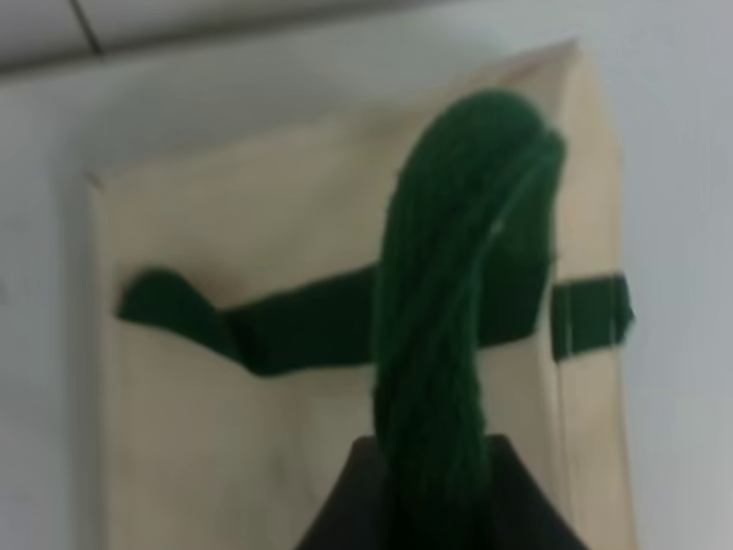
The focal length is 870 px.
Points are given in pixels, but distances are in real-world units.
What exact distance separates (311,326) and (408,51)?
0.153 meters

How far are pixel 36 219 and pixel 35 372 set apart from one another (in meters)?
0.073

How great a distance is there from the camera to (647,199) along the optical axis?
0.449m

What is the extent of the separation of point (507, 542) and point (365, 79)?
0.385m

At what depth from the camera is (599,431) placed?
16.40 inches

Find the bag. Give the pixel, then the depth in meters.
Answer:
(228, 428), 0.417 meters

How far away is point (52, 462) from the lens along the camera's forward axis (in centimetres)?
41.0

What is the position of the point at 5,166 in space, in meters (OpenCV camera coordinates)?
(-0.174, -0.052, 0.434)

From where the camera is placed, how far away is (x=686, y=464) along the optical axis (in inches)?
16.68

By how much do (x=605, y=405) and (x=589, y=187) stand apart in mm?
110

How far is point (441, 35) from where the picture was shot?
1.508 ft

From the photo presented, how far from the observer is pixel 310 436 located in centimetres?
41.7

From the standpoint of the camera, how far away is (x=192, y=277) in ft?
1.405

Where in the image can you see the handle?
[442, 327]

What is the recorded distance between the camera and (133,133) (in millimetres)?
442

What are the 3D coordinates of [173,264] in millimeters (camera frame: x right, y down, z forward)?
(-93, -5, 429)
